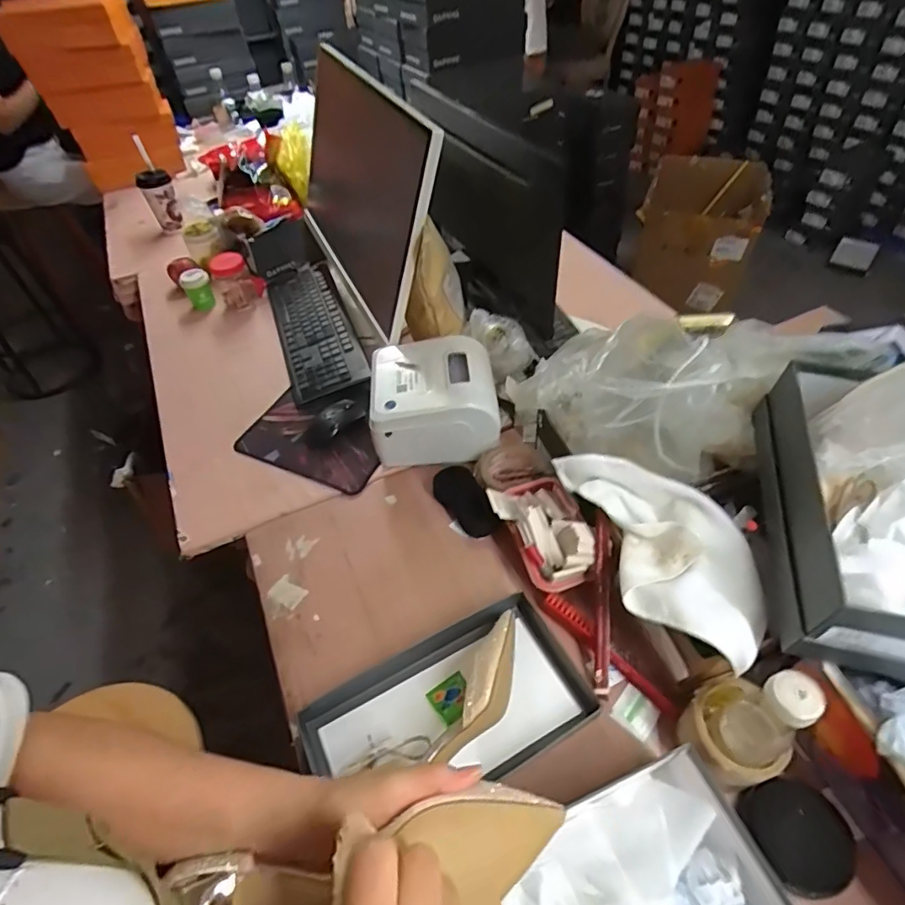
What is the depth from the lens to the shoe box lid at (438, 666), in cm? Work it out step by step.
Edge pixels: (311, 771), (557, 640)
Actual size across the view ~ 31.9 cm
Size in the image = sqrt((557 - 311)**2 + (771 - 640)**2) = 279 px
Focal length ~ 530 px
Depth = focal length * actual size / size in the image = 530 * 31.9 / 279 = 60.6 cm
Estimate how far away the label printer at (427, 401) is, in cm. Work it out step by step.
Edge pixels: (368, 417), (501, 417)
Actual size across the view ~ 21.7 cm
Size in the image = 501 - 368 = 133 px
Depth = focal length * actual size / size in the image = 530 * 21.7 / 133 = 86.5 cm
